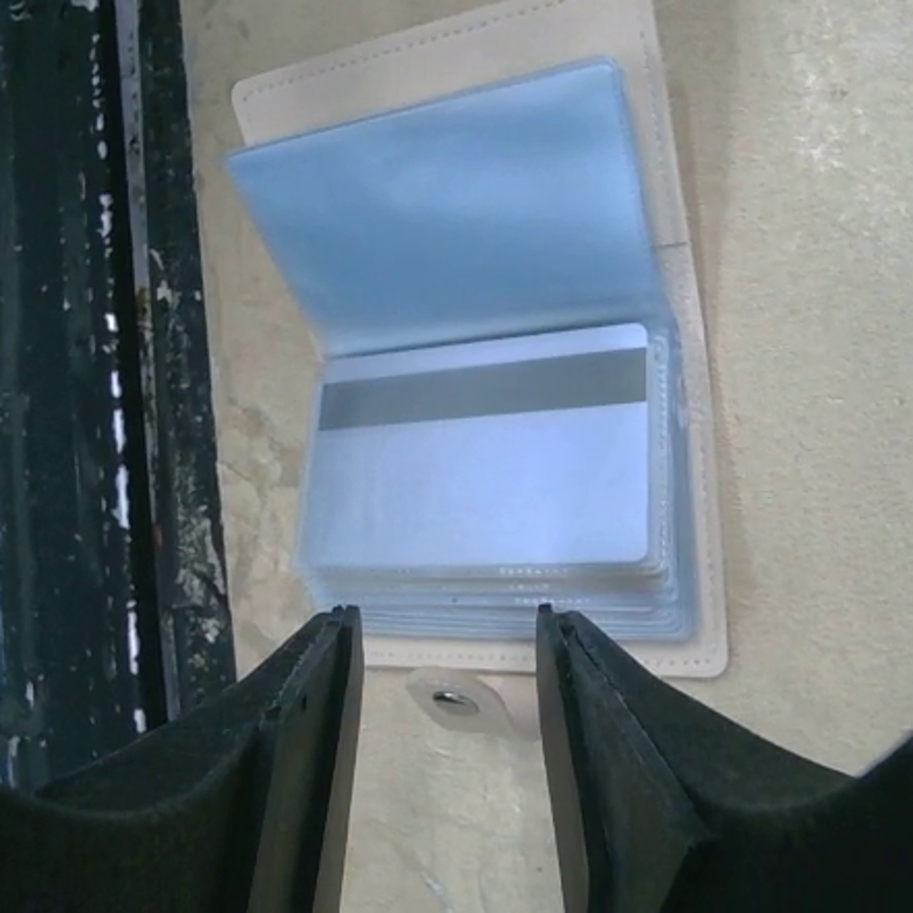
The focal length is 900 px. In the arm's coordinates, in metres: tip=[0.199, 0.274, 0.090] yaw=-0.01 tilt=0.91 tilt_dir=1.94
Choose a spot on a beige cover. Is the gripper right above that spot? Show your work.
Beige cover: at (576, 21)
Going straight down, the gripper lands at: (589, 605)
Offset right in the image ≈ 0.002 m
Offset up in the image ≈ 0.147 m
Image right, in the arm's axes = (cos(yaw), sin(yaw)) = (cos(-0.01), sin(-0.01)) = (1.000, -0.010)
Image up, in the arm's axes = (-sin(yaw), cos(yaw)) = (0.010, 1.000)
Move = offset right · image right + offset up · image up = 0.002 · (1.000, -0.010) + 0.147 · (0.010, 1.000) = (0.003, 0.147) m
New position = tip + move = (0.199, 0.274) + (0.003, 0.147) = (0.202, 0.421) m
Distance to move = √(0.003² + 0.147²) = 0.147 m
Lined up (within 0.02 m)? 0.147 ≥ 0.02, so no
